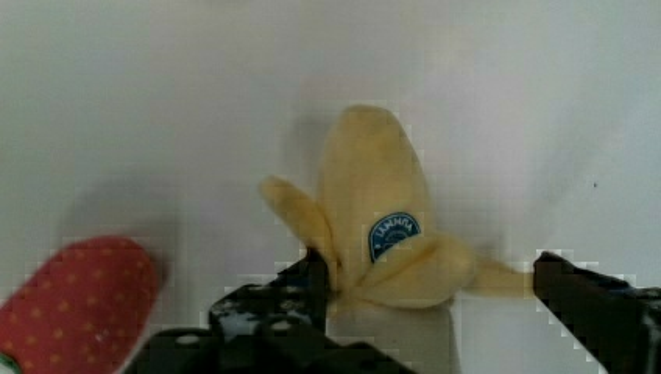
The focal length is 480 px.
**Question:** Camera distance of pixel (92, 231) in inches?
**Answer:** 7.1 in

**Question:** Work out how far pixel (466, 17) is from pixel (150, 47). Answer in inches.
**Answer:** 4.7 in

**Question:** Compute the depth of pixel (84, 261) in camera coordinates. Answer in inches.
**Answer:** 6.4 in

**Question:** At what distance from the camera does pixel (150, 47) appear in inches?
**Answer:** 7.2 in

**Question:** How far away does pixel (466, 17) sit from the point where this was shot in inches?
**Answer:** 7.1 in

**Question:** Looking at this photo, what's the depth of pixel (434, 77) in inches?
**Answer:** 7.0 in

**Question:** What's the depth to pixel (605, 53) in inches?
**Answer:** 7.0 in

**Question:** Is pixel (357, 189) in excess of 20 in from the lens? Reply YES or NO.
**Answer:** NO

